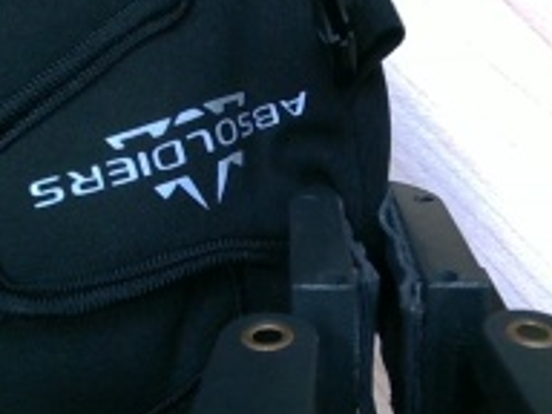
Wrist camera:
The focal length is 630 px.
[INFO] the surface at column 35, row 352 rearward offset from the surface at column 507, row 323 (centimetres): 2.5
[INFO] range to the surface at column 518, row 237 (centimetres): 17.2
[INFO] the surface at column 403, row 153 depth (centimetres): 17.6
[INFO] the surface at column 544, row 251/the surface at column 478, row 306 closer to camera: surface at column 478, row 306
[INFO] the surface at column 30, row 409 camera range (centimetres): 9.6
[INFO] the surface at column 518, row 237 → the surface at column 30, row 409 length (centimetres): 13.1
